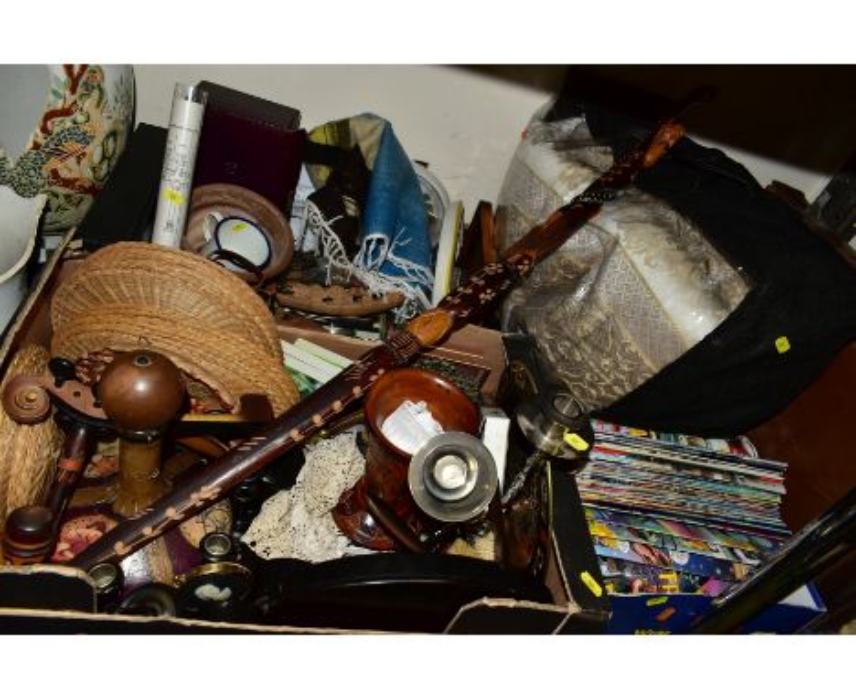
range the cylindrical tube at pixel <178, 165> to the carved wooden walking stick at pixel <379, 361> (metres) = 0.34
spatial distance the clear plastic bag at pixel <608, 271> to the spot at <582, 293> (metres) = 0.06
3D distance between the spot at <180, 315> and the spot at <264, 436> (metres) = 0.16
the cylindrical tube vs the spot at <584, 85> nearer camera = cylindrical tube
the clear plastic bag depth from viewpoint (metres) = 1.40
